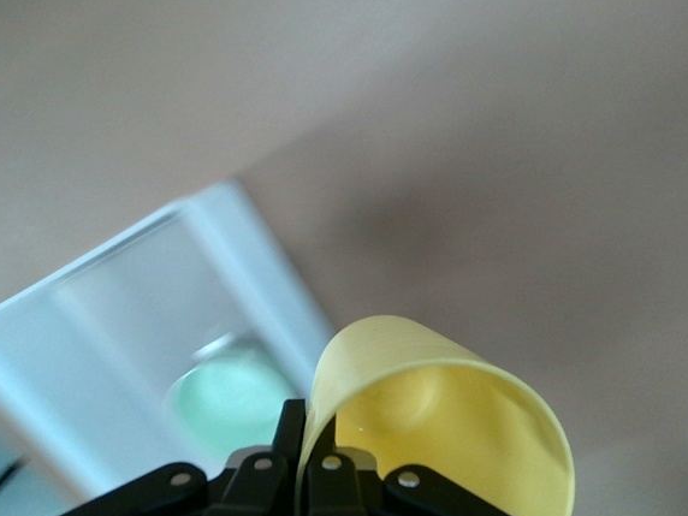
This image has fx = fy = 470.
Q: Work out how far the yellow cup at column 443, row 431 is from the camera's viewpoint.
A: The yellow cup at column 443, row 431 appears at a camera distance of 190 mm.
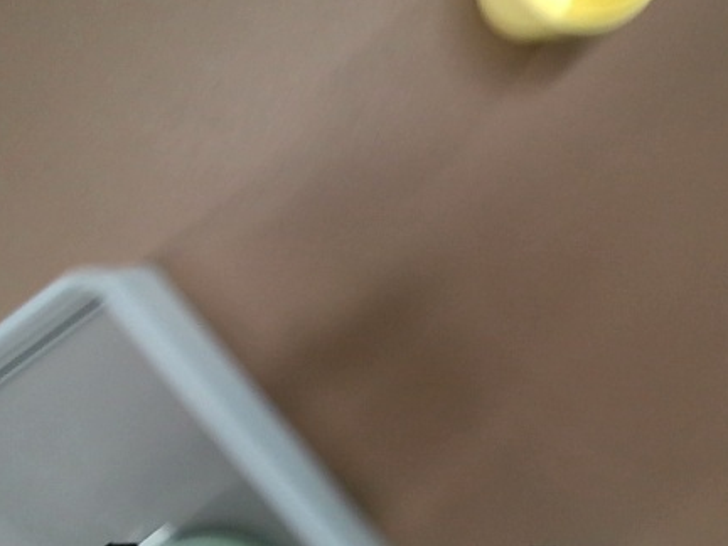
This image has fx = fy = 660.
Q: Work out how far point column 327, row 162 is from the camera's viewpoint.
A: Point column 327, row 162 appears at a camera distance of 349 mm.
